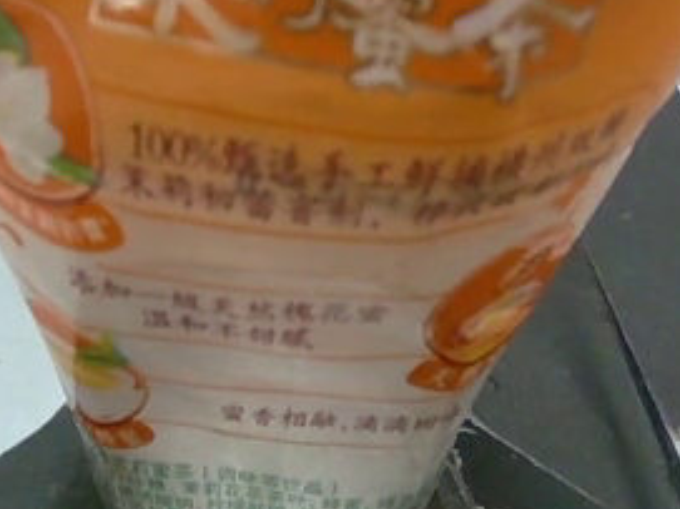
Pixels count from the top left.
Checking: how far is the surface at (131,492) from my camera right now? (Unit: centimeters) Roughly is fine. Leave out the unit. 9
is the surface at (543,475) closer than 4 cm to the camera No.
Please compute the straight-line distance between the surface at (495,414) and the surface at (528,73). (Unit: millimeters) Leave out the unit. 258
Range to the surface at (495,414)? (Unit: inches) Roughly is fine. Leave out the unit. 12
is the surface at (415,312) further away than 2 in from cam Yes.
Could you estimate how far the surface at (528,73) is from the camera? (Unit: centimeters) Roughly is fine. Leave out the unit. 5
